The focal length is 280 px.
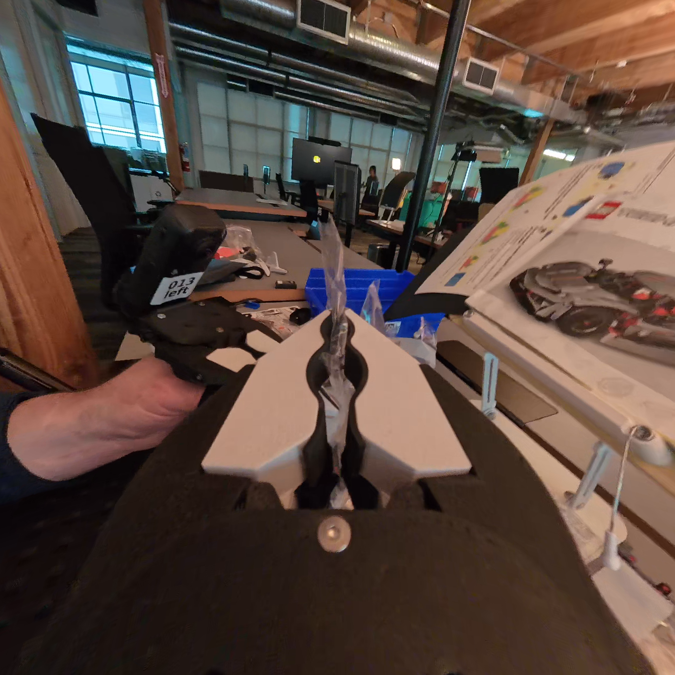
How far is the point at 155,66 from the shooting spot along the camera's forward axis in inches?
142.10

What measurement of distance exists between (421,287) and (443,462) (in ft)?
1.573

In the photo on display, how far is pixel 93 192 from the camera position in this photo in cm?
107.1

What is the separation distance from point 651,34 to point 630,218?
666.8cm

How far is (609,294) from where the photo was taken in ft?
0.864

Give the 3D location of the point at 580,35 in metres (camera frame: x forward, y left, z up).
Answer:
(4.044, -3.477, 4.315)

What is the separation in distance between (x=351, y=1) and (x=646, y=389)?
19.224 feet

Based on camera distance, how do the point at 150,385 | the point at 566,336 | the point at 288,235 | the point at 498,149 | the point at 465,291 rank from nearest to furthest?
the point at 150,385 → the point at 566,336 → the point at 465,291 → the point at 288,235 → the point at 498,149

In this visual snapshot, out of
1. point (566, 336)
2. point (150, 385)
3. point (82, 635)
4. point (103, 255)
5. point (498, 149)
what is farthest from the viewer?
point (498, 149)

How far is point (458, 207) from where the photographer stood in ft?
10.528

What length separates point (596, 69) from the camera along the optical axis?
4.959 meters

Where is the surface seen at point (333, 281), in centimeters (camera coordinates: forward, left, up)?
(13.0, 0.2, 2.6)

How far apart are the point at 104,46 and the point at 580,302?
6.931 m

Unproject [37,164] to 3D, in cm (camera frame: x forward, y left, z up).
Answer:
(316.7, 335.2, 194.0)

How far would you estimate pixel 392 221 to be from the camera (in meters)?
3.263

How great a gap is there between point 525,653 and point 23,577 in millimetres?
338

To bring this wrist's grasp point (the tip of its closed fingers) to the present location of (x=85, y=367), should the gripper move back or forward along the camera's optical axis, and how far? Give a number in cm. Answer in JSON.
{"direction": "forward", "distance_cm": 50.0}

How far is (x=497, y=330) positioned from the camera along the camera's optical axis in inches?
12.35

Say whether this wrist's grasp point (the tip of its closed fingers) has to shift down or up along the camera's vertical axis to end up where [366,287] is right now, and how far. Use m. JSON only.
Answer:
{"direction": "up", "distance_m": 0.123}

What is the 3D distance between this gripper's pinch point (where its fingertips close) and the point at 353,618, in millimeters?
125

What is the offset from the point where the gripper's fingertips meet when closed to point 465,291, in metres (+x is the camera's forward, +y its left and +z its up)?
(0.251, -0.181, 0.050)

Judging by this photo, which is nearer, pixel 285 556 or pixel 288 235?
pixel 285 556

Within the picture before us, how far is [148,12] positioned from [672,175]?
17.850ft

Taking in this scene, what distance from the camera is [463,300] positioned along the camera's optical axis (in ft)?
1.294

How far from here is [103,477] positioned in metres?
0.277

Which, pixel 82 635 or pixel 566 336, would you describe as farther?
pixel 566 336

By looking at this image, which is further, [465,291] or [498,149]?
[498,149]
